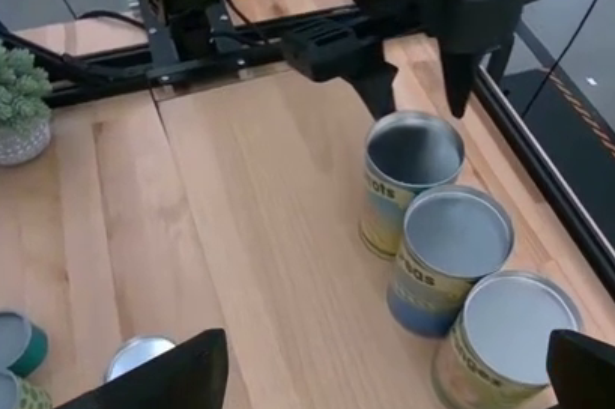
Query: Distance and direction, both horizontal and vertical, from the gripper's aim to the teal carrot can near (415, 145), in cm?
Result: right by 3.5, up by 1.4
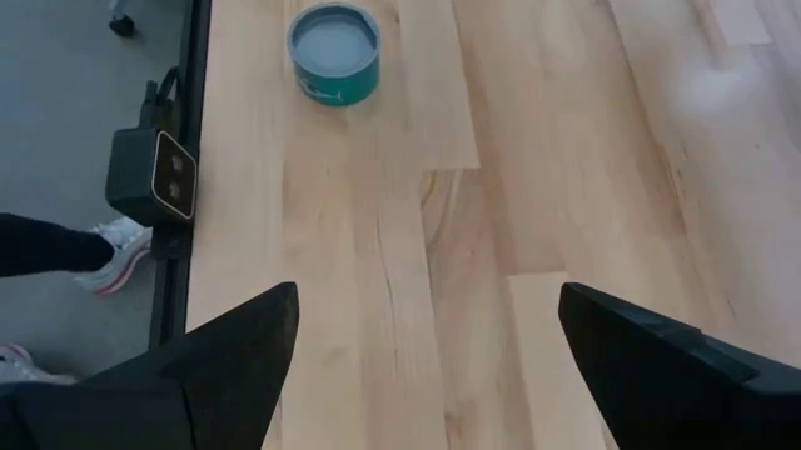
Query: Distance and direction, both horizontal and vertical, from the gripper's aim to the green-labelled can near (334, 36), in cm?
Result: left by 5.4, up by 8.1
